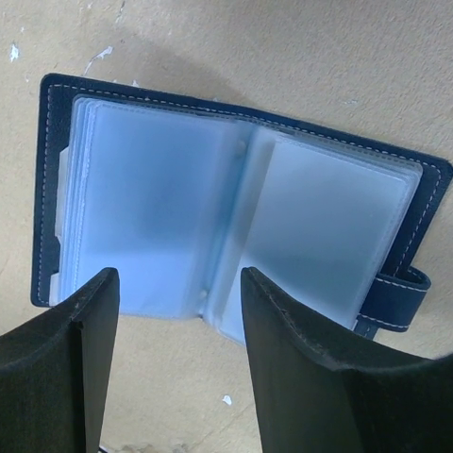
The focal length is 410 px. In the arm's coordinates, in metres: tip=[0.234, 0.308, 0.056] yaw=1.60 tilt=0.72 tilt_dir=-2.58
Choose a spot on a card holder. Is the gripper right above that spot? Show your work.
Card holder: pixel (209, 189)
Going straight down, the gripper lands at: (210, 248)
Error right in the image ≈ 0.002 m
Error up in the image ≈ 0.027 m
Image right, in the arm's axes = (cos(yaw), sin(yaw)) = (cos(1.60), sin(1.60)) = (-0.029, 1.000)
Image up, in the arm's axes = (-sin(yaw), cos(yaw)) = (-1.000, -0.029)
Move = error right · image right + error up · image up = 0.002 · (-0.029, 1.000) + 0.027 · (-1.000, -0.029) = (-0.027, 0.001) m
Target = tip + move = (0.234, 0.308) + (-0.027, 0.001) = (0.207, 0.309) m
Length of the move = √((-0.027)² + 0.001²) = 0.027 m
Lined up (within 0.02 m)? 0.027 ≥ 0.02, so no
